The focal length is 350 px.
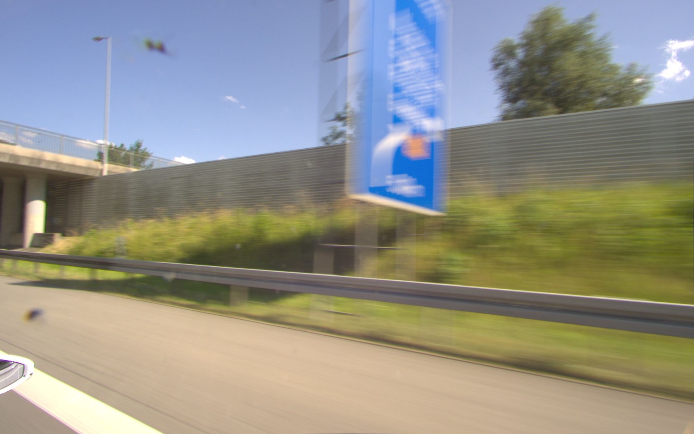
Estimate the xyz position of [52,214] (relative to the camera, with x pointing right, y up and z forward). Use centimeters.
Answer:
(-2170, 67, 2614)

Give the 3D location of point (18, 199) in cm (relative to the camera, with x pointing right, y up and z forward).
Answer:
(-2229, 158, 2409)

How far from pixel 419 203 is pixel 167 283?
27.1 ft

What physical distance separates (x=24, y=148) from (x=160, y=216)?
336 inches

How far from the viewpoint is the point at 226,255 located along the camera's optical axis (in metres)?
12.8

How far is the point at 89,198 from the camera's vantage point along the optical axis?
23565 mm

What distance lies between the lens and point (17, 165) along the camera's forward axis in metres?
20.6

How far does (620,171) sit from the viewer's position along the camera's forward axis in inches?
384

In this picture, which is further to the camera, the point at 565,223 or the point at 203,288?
the point at 203,288

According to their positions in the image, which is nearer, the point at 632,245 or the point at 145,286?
the point at 632,245

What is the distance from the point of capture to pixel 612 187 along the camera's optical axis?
29.9 feet

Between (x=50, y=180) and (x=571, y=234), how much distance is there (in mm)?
31279

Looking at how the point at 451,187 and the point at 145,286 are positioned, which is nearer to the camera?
the point at 145,286

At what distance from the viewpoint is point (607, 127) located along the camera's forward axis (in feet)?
32.6

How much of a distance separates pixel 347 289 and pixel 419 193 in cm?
438

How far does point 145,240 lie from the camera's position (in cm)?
1597

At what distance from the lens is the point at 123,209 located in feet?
70.1

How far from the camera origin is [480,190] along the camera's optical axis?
37.0 feet

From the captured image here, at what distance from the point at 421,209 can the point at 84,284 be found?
29.7 ft

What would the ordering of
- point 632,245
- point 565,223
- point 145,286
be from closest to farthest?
point 632,245 < point 565,223 < point 145,286

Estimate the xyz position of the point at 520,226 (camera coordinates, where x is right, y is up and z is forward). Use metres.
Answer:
(4.42, -0.07, 9.09)

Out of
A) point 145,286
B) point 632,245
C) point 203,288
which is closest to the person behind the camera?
point 632,245

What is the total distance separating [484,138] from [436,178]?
260cm
